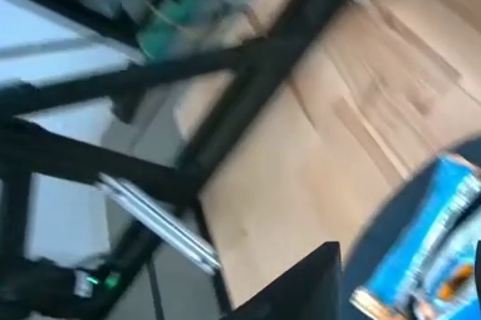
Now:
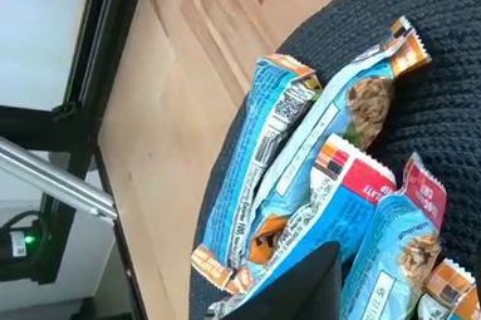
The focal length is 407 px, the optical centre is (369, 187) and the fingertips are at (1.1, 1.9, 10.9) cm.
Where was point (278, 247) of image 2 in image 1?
[466, 289]
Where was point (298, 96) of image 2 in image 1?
[474, 185]
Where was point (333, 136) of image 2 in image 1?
out of view
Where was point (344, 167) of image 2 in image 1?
out of view
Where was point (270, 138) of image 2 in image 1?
[453, 211]
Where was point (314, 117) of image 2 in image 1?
out of view
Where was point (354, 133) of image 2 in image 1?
out of view
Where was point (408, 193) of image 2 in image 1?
out of view
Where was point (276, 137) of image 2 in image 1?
[457, 211]
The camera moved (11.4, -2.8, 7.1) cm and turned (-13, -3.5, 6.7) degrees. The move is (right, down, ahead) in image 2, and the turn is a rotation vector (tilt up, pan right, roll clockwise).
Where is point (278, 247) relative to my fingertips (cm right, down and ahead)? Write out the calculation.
Match in image 1: (466, 289)
Lens distortion: small
With the camera's turn undone = (466, 289) rotated by (13, 3.5, -6.7) degrees = (496, 182)
Parallax in x = 496 - 278 = 218 px
Pixels from centre = 496 - 369 = 127 px
Depth = (focal length · move right - pixels from centre · move ahead) / parallax = (407 · 11.4 - 127 · 7.1) / 218 = (4639.8 - 901.7) / 218 = 3738.1 / 218 = 17.1 cm
Right of the camera = (x - centre x) · depth / focal length = (278 - 369) · 17.1 / 407 = -3.8 cm
Down from the camera = (y - centre y) · depth / focal length = (247 - 187) · 17.1 / 407 = 2.5 cm
From the fingertips = (right, down, depth) - fingertips = (-3.8, 2.5, 17.1) - (1.1, 1.9, 10.9) = (-4.9, 0.6, 6.2) cm
Between the fingers? no
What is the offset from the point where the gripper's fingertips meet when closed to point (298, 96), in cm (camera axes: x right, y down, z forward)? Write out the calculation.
Match in image 1: (474, 185)
Lens distortion: small
With the camera's turn undone = (474, 185) rotated by (13, 3.5, -6.7) degrees = (498, 76)
Parallax in x = 498 - 298 = 200 px
Pixels from centre = 498 - 369 = 129 px
Depth = (focal length · move right - pixels from centre · move ahead) / parallax = (407 · 11.4 - 129 · 7.1) / 200 = (4639.8 - 915.9) / 200 = 3723.9 / 200 = 18.6 cm
Right of the camera = (x - centre x) · depth / focal length = (298 - 369) · 18.6 / 407 = -3.2 cm
Down from the camera = (y - centre y) · depth / focal length = (96 - 187) · 18.6 / 407 = -4.2 cm
From the fingertips = (right, down, depth) - fingertips = (-3.2, -4.2, 18.6) - (1.1, 1.9, 10.9) = (-4.3, -6.1, 7.7) cm
Between the fingers? no
